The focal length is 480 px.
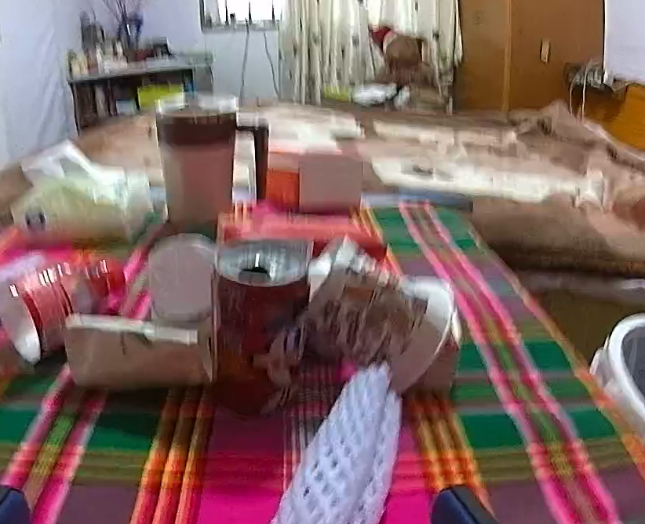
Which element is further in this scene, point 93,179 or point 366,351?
point 93,179

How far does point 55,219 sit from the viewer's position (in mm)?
442

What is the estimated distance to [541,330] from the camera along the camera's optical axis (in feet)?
1.169

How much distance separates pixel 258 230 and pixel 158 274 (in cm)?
23.3

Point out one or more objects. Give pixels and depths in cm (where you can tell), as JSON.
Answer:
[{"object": "clear plastic bottle", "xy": [1, 321]}, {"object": "white foam net sleeve", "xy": [338, 478]}, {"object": "opened red drink can", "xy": [261, 325], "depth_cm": 22.8}, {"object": "crushed paper cup", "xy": [393, 313], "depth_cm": 26.4}, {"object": "small paper carton", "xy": [134, 352], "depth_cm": 24.1}]

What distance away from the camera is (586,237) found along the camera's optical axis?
2.489ft

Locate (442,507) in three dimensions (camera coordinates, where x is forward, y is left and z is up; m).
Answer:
(0.099, -0.030, -0.054)

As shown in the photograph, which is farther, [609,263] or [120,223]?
[609,263]

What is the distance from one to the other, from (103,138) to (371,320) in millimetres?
1136

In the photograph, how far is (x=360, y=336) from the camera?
269 millimetres

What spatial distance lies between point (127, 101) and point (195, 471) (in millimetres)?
2582

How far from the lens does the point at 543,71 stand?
196.3cm

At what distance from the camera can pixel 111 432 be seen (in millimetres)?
228

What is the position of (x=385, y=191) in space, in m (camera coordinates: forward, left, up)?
(0.892, -0.119, 0.132)

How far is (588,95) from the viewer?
6.059ft

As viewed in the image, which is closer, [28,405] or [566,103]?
[28,405]

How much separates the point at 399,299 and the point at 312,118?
60.24 inches

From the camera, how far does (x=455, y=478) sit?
0.716 feet
